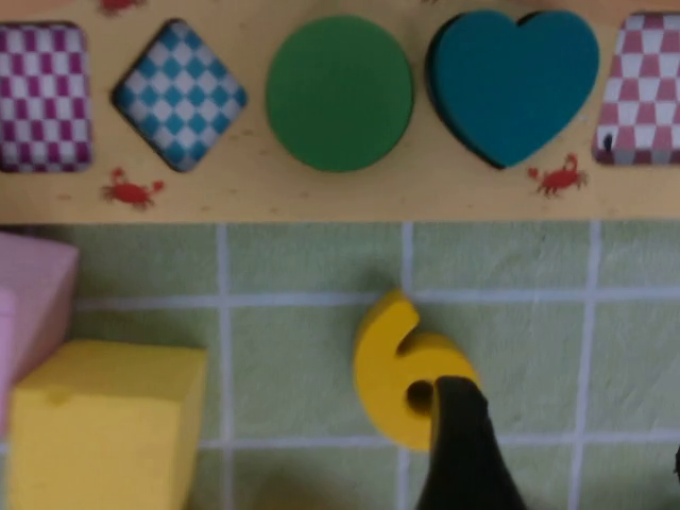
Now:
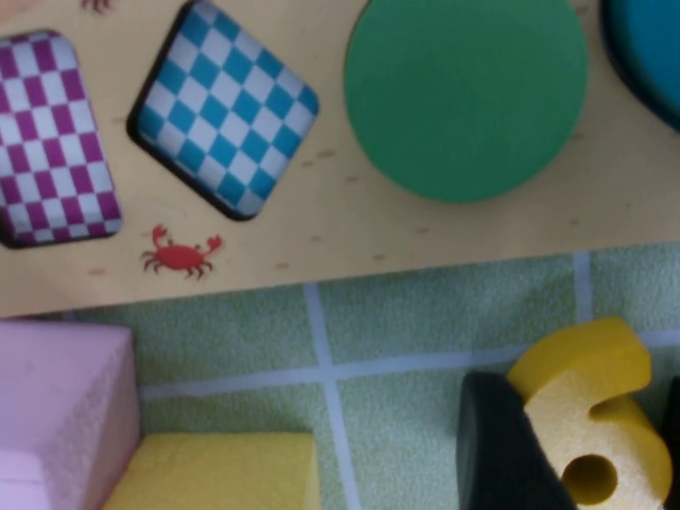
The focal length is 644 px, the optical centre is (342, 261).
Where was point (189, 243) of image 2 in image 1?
[139, 184]
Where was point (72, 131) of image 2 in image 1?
[67, 95]
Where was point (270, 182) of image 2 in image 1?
[203, 150]
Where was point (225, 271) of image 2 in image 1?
[162, 207]
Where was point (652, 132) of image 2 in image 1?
[452, 148]
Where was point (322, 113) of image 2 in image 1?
[249, 105]
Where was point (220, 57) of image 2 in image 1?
[184, 60]
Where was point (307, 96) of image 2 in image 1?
[240, 93]
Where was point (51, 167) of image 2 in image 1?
[44, 118]
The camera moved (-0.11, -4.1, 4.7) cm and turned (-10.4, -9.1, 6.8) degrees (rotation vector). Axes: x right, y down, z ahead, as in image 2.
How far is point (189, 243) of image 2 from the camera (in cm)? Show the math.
In image 1: (139, 184)
Lens distortion: small
Without the rotation = (139, 184) rotated by (10.4, 9.1, -6.8) degrees = (227, 86)
Parallax in y = 86 − 243 = -157 px
Pixels from centre = 86 − 261 = -175 px
Depth = (focal length × move down − pixels from centre × move ahead) ÷ parallax = (644 × (-4.1) − (-175) × 4.7) ÷ (-157) = (-2640.4 − (-822.5)) ÷ (-157) = -1817.9 ÷ (-157) = 11.6 cm
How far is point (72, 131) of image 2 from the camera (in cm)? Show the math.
In image 1: (67, 95)
Lens distortion: small
Without the rotation = (67, 95) rotated by (10.4, 9.1, -6.8) degrees = (144, 5)
Parallax in y = 5 − 131 = -126 px
Pixels from centre = 5 − 261 = -256 px
Depth = (focal length × move down − pixels from centre × move ahead) ÷ parallax = (644 × (-4.1) − (-256) × 4.7) ÷ (-126) = (-2640.4 − (-1203.2)) ÷ (-126) = -1437.2 ÷ (-126) = 11.4 cm
